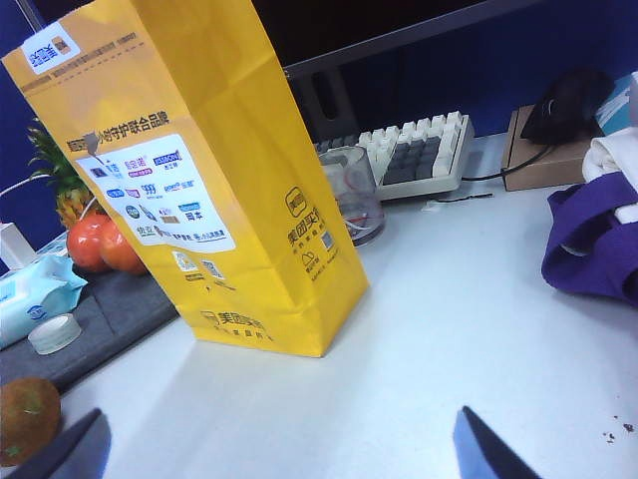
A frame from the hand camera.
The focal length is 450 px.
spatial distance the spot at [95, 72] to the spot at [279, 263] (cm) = 16.5
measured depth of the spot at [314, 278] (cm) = 35.4
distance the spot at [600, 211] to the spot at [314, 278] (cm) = 20.3
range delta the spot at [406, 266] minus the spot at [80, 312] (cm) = -10.4
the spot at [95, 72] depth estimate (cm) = 27.1
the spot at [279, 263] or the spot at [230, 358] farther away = spot at [230, 358]
